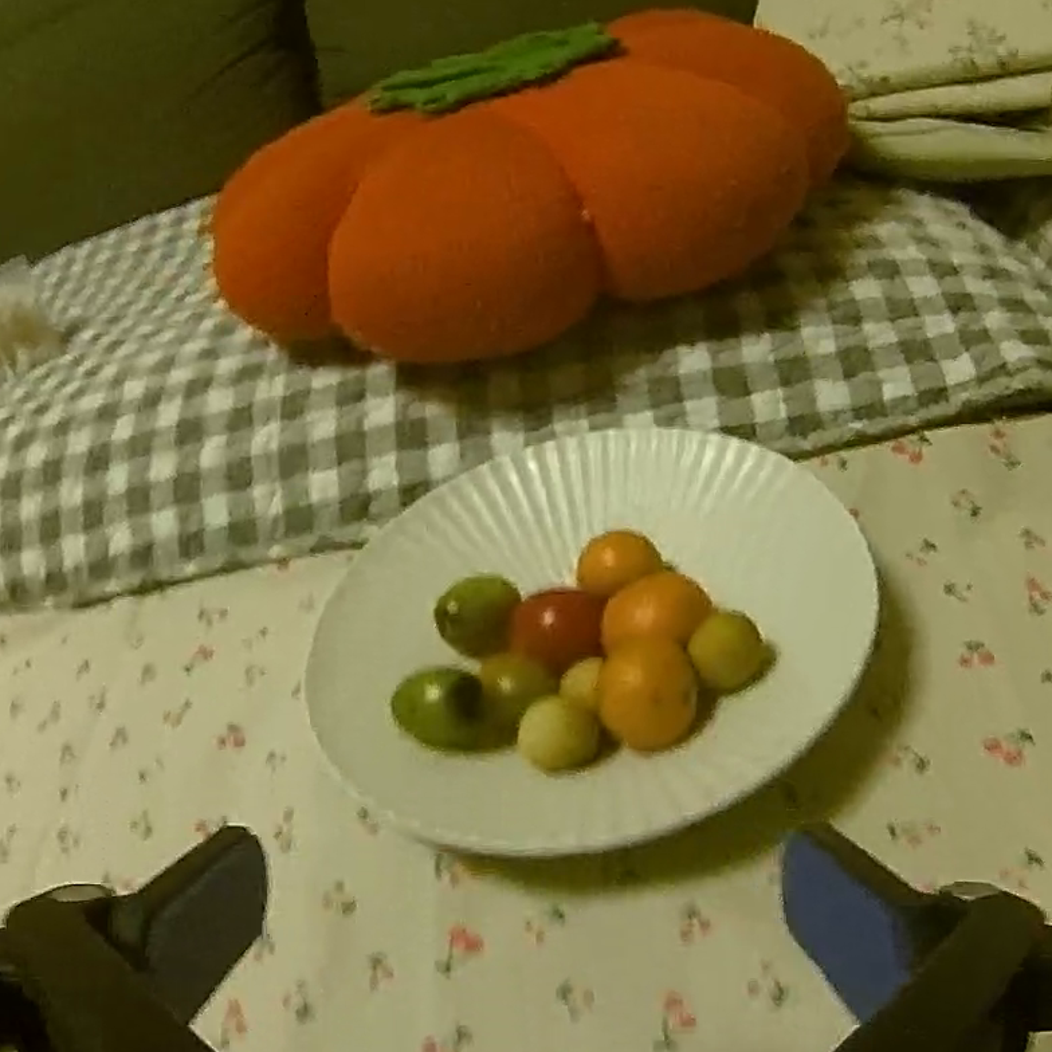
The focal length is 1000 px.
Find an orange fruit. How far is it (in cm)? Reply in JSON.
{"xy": [647, 680], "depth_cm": 32.0}
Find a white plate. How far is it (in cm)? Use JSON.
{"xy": [737, 517], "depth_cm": 39.1}
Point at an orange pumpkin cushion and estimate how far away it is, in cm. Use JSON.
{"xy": [439, 232], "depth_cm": 42.3}
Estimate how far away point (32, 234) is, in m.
0.923
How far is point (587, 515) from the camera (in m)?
0.424
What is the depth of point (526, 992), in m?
0.296
